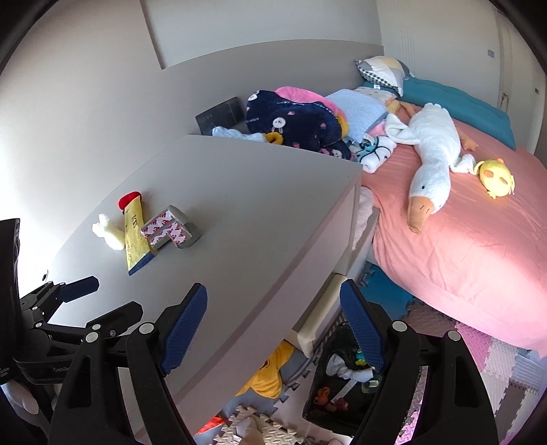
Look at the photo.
Operator: From where the camera stands, is the spot at pixel (x=341, y=130) or the spot at pixel (x=205, y=357) closer?
Robot: the spot at pixel (x=205, y=357)
Operator: What's the z-distance of the spot at pixel (x=302, y=76) from the camera?
Robot: 77.1 cm
Operator: Tell me how far it is between the spot at pixel (x=425, y=200) and the spot at pixel (x=119, y=225).
Robot: 73.9 cm
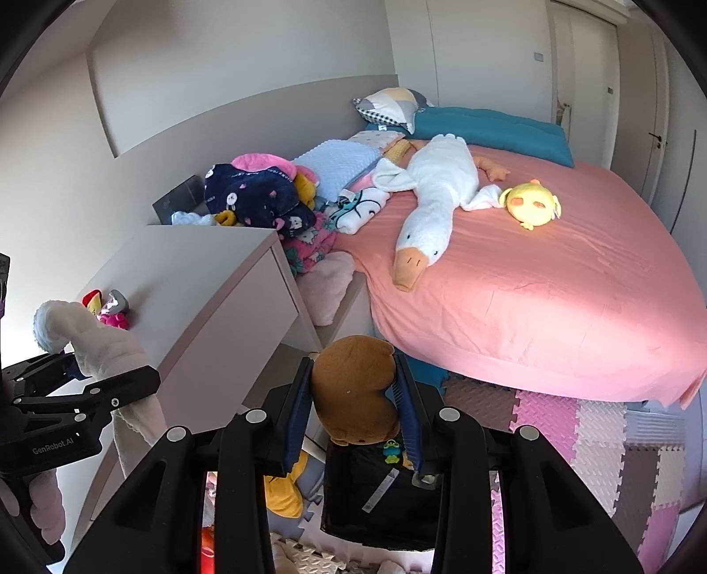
Operator: From where the camera stands, is the spot at pixel (x=261, y=280) or the spot at pixel (x=212, y=339) closer?
Robot: the spot at pixel (x=212, y=339)
Operator: What's the z-distance of the spot at pixel (x=562, y=145) from the camera?
Robot: 110.6 cm
Operator: Tell me how far it is between the spot at pixel (x=562, y=145) and the spot at pixel (x=304, y=368).
Robot: 193.3 cm
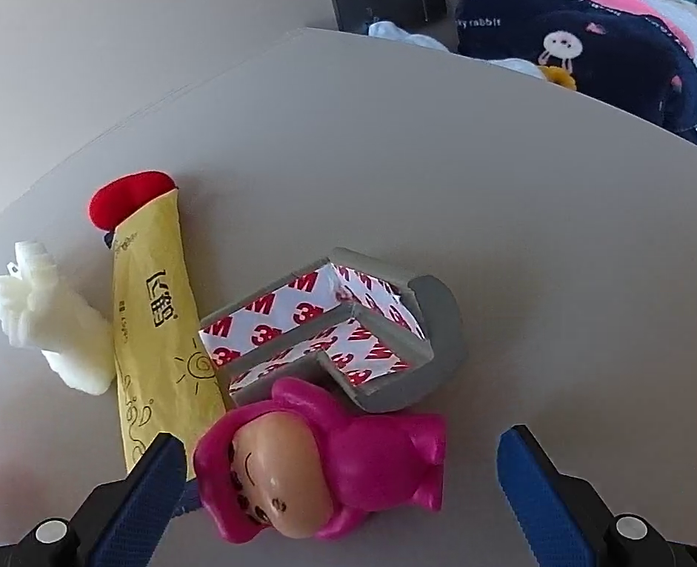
Operator: From where the camera stands, is the spot at pixel (x=259, y=239) or the spot at pixel (x=61, y=461) closer?
Robot: the spot at pixel (x=61, y=461)
Operator: What's the z-distance of the spot at pixel (x=255, y=181) from the camera?
Robot: 23.3 cm
Operator: Tell me how far it is between the spot at pixel (x=300, y=405) and the spot at pixel (x=645, y=352).
Robot: 11.6 cm
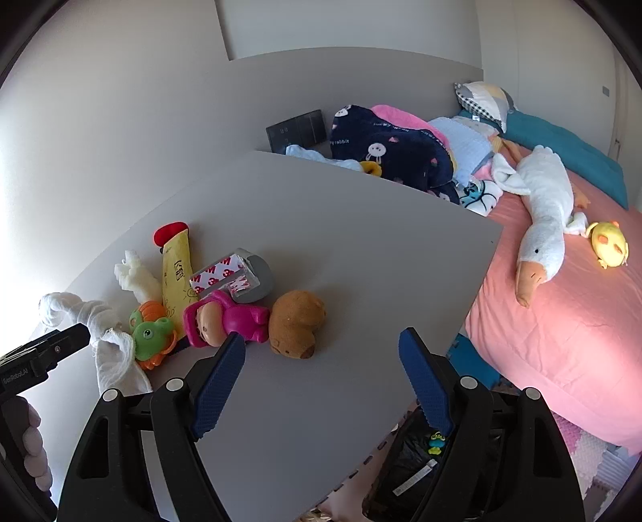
Operator: From where the camera stands, is the spot at pixel (x=301, y=347) or the spot at pixel (x=424, y=180) closer?
Robot: the spot at pixel (x=301, y=347)
Operator: What's the z-distance of the spot at pixel (x=428, y=127) from the camera?
Robot: 46.3 cm
Operator: Tell me how far it is between the spot at pixel (x=398, y=377) and the spot at pixel (x=301, y=347).
Robot: 6.5 cm
